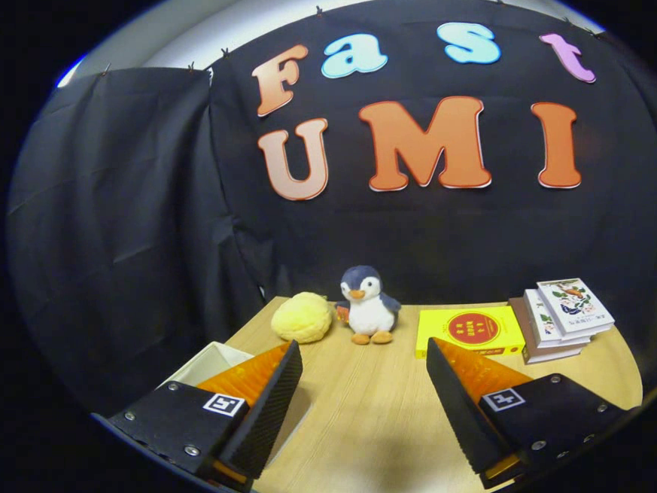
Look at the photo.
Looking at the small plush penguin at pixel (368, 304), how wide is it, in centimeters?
12.5cm
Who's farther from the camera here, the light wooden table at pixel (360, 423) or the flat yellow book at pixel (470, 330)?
The flat yellow book
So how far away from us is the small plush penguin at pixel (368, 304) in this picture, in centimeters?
60.2cm
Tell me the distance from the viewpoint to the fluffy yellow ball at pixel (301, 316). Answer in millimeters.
601mm
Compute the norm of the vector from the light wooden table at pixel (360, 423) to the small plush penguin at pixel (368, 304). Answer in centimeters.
33.4cm
